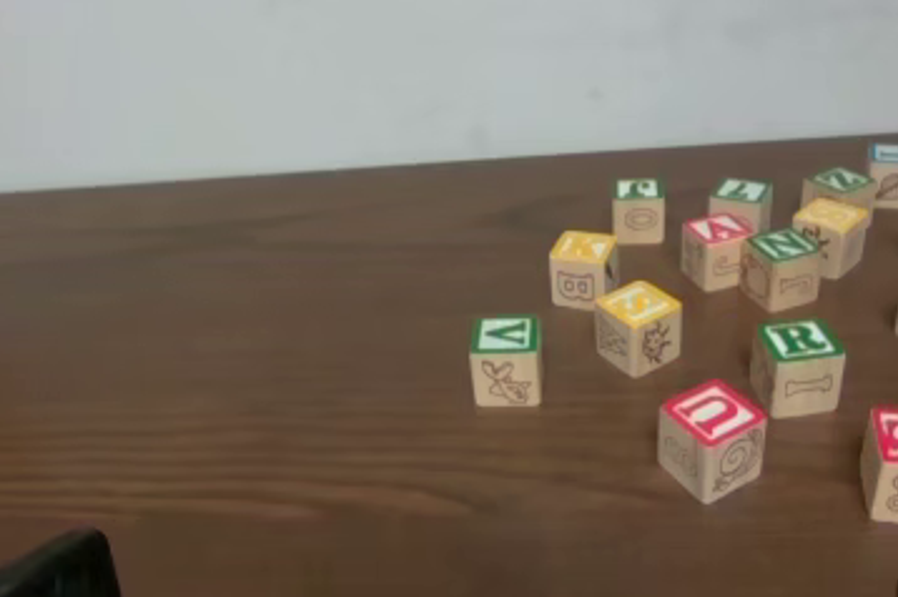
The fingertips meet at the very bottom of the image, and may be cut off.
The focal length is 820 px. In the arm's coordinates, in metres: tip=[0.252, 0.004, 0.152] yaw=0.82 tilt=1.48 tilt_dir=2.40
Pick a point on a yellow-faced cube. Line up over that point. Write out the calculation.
Yellow-faced cube: pixel (638, 312)
Going straight down, the gripper lands: below the image
Error right in the image: about 0.053 m
Error up in the image: about 0.253 m
Image right, in the arm's axes = (cos(yaw), sin(yaw)) = (cos(0.82), sin(0.82)) = (0.682, 0.731)
Image up, in the arm's axes = (-sin(yaw), cos(yaw)) = (-0.731, 0.682)
Move = error right * image right + error up * image up = 0.053 * (0.682, 0.731) + 0.253 * (-0.731, 0.682) = (-0.149, 0.211) m
Goal = tip + move = (0.252, 0.004) + (-0.149, 0.211) = (0.103, 0.215) m
Distance to move = sqrt((-0.149)^2 + 0.211^2) = 0.258 m
Lined up to begin with (within 0.02 m)? 0.258 >= 0.02, so no
